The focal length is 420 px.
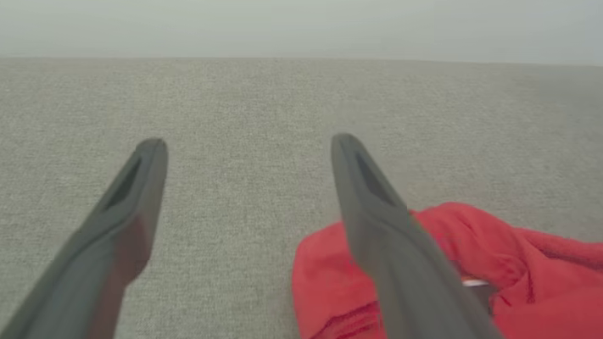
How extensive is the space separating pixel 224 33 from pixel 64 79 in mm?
269

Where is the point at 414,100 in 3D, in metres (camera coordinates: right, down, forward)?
(0.102, -0.064, 0.383)

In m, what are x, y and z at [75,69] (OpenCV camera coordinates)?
(-0.223, -0.097, 0.382)

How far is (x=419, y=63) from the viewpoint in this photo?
0.466 meters

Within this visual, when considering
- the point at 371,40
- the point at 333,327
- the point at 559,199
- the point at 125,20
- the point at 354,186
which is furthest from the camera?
the point at 371,40

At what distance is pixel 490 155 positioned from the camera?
32.5 cm

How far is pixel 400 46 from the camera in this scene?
0.644 meters

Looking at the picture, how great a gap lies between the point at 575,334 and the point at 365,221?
0.508 ft

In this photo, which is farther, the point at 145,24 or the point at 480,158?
the point at 145,24

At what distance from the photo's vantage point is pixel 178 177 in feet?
0.886

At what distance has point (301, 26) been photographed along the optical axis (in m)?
0.594

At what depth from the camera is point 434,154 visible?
0.318m

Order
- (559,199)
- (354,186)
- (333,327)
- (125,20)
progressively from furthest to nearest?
(125,20)
(559,199)
(333,327)
(354,186)

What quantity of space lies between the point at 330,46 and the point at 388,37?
0.091 metres

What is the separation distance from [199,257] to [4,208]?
125 mm

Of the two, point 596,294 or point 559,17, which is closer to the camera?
point 596,294

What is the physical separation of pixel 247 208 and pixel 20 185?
0.145 meters

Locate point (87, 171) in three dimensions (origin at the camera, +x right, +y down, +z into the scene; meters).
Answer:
(-0.141, 0.002, 0.265)

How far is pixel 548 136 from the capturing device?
355 millimetres

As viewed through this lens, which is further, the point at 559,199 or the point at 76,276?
the point at 559,199

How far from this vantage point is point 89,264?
2.69 inches

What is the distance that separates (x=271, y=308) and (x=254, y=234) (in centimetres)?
4.6

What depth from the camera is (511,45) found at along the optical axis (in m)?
0.680
